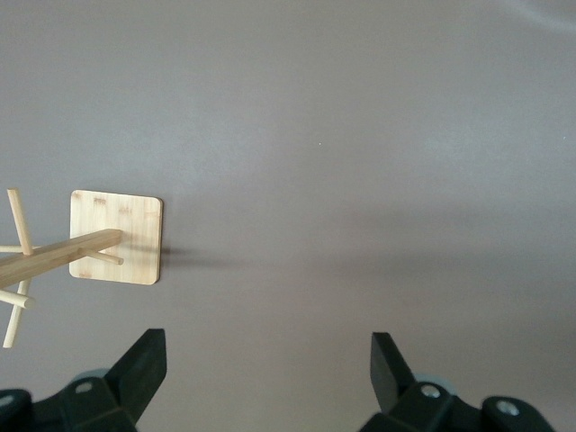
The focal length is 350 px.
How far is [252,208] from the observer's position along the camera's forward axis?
0.629 m

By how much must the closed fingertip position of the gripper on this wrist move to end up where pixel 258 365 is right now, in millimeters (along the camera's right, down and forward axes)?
(-51, 216, 499)

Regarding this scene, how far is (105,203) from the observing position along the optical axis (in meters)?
0.618

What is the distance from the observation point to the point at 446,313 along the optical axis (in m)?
0.650

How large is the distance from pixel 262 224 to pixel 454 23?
0.479 m

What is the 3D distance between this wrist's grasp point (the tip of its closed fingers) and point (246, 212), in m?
0.476

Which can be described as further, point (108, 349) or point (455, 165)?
point (108, 349)

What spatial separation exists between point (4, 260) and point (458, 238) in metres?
0.671

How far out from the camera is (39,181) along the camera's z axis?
62.4cm

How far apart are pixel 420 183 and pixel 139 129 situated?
510 mm

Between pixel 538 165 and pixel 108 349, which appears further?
pixel 108 349

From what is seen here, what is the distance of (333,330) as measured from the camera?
2.148 feet

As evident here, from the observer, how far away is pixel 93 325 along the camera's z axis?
0.655m

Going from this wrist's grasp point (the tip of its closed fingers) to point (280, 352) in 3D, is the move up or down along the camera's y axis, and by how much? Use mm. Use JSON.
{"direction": "down", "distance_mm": 189}

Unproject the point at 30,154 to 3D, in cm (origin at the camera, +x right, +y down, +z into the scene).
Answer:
(-46.6, -11.7, 61.8)

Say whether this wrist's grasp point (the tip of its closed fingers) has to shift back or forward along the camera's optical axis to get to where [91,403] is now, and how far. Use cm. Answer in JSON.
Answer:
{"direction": "back", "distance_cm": 6.3}

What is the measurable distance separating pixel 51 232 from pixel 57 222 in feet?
0.071

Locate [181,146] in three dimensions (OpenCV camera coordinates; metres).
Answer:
(-0.194, -0.130, 0.616)

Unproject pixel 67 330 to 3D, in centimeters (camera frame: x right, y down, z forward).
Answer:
(-42.3, 21.1, 65.6)

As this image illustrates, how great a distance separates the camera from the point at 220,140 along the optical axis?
61.5 centimetres

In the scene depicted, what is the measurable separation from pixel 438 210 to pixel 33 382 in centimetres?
83.3

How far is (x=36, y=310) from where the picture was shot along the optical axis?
2.138ft

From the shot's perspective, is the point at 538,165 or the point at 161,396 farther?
the point at 161,396

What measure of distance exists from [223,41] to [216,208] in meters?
0.288

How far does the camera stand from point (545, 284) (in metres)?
0.644
